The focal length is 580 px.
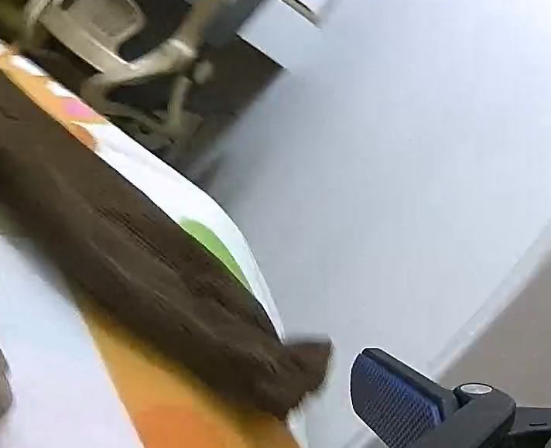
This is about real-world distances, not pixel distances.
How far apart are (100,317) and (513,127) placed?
65.4 centimetres

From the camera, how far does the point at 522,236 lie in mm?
649

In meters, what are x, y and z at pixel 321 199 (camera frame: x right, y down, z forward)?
(0.088, -0.046, 1.100)

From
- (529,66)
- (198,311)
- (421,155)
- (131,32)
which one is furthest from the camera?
(131,32)

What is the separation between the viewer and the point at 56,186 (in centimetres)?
27.0

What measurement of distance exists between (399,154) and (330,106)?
352 millimetres

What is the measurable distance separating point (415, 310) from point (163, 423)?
560mm

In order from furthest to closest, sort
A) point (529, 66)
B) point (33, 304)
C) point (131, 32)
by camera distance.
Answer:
point (131, 32) > point (529, 66) > point (33, 304)

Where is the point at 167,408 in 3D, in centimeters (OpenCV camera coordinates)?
(-4.6, 8.1, 24.4)

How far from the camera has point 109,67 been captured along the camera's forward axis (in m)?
1.175

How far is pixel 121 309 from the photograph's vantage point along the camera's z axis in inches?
10.25

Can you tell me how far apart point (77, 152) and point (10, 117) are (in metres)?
0.045

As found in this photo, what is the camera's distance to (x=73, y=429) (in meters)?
0.199

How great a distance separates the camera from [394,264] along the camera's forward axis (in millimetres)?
829

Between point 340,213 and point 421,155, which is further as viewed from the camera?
point 340,213

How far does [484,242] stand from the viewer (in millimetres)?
695

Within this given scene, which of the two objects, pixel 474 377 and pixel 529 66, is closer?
pixel 474 377

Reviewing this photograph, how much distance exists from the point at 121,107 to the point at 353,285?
0.678 metres

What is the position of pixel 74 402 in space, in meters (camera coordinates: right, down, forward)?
(-0.076, 0.070, 0.210)

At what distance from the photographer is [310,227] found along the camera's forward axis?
108.7cm

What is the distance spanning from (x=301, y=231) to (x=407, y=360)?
445 mm

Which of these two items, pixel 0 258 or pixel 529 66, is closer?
pixel 0 258

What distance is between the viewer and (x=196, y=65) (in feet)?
3.889
